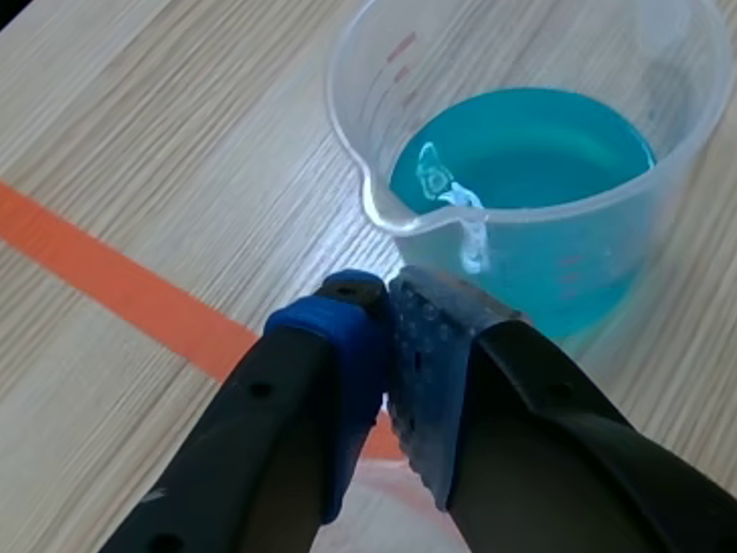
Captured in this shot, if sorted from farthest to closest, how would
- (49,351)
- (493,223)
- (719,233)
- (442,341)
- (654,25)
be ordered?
(49,351)
(719,233)
(654,25)
(493,223)
(442,341)

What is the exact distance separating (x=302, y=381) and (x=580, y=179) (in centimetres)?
17.7

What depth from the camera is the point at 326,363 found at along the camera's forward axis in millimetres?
98

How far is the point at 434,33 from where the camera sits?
231mm

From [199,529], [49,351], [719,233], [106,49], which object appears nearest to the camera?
[199,529]

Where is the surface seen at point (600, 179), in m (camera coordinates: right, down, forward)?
(0.069, -0.029, 0.243)

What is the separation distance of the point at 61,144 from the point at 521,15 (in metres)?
0.20

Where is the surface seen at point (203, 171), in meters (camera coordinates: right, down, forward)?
(-0.065, -0.041, 0.308)

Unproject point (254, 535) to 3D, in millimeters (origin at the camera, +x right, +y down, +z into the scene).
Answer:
(-10, 23, 71)

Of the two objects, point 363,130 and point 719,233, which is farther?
point 719,233

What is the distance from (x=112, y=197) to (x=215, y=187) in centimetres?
4.3

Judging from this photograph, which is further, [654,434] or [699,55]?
[654,434]

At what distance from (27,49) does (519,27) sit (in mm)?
246

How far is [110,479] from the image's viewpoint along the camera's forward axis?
249mm

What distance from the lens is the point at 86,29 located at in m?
0.37

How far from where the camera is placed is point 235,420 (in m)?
0.08

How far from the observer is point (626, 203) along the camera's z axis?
6.92 inches

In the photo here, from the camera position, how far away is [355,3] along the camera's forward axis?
34.1 cm

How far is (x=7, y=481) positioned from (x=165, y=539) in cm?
21.9

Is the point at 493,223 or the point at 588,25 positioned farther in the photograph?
the point at 588,25

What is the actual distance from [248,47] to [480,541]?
11.04 inches

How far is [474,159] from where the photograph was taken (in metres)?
0.26

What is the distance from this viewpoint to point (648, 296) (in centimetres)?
25.0
